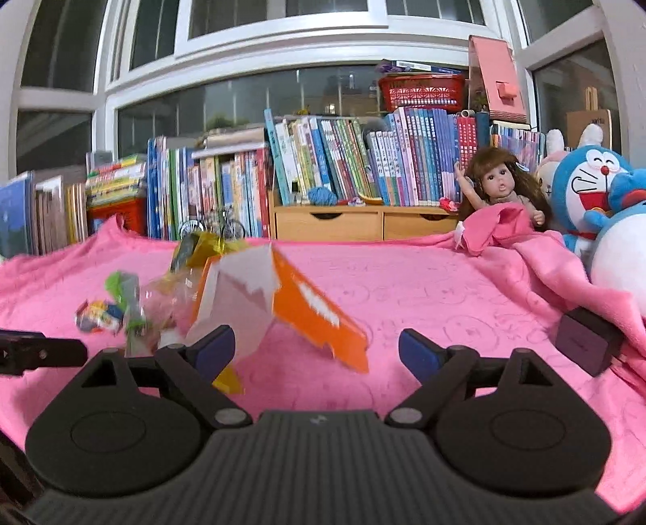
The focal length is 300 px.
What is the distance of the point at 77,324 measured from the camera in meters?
0.280

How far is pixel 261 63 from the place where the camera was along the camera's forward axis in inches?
29.89

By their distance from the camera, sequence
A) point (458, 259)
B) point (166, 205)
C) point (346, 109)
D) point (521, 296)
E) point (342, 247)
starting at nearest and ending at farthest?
point (521, 296) < point (458, 259) < point (342, 247) < point (166, 205) < point (346, 109)

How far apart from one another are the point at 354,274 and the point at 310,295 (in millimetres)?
264

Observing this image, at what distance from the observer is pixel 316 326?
0.692 feet

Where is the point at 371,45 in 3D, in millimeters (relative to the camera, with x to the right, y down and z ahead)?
(149, -605, 697)

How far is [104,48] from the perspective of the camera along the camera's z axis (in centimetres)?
74.0

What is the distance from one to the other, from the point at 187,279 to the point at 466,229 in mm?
466

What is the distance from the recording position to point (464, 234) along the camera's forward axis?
0.506 meters

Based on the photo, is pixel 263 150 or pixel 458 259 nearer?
pixel 458 259

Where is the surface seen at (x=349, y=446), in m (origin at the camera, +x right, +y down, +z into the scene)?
(0.006, 0.035, 0.048)

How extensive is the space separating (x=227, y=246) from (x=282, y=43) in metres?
0.713

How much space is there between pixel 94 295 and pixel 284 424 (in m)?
0.503

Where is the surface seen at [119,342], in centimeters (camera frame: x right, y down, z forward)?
(-22.5, 9.5, 27.7)

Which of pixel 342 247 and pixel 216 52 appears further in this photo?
pixel 216 52

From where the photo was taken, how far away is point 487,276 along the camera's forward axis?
412 mm

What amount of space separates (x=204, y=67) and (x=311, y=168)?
0.534 meters

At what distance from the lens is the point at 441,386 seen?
0.221ft

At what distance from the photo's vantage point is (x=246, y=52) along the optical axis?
29.56 inches

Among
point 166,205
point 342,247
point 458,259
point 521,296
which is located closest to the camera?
point 521,296

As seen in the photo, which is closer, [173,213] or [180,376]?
[180,376]

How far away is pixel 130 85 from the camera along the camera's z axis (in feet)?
2.681

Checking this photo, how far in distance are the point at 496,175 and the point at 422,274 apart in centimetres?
25.2
